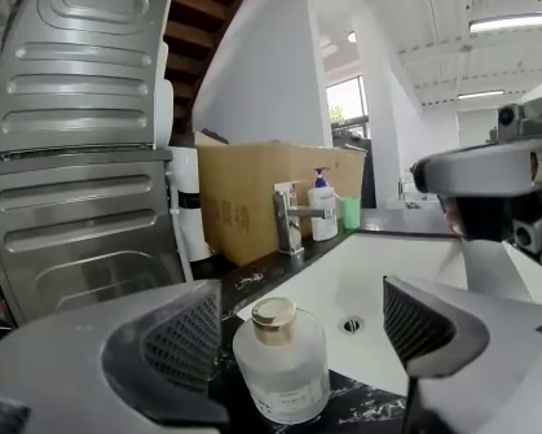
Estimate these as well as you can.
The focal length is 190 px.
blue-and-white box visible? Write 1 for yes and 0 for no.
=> 0
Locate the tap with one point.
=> 290,223
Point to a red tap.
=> This photo doesn't show any red tap.
